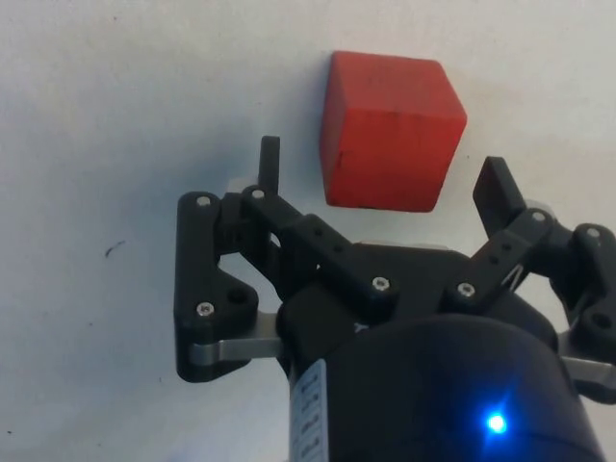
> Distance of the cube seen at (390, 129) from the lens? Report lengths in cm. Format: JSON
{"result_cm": 22.8}
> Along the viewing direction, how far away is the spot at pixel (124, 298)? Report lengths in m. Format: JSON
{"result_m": 0.355}
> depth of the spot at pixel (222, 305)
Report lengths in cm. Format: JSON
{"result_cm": 14.5}
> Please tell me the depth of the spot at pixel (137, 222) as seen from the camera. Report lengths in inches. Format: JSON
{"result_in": 12.4}
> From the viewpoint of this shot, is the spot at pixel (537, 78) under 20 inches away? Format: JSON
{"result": true}
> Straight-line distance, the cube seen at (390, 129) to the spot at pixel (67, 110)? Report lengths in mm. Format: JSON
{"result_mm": 148}
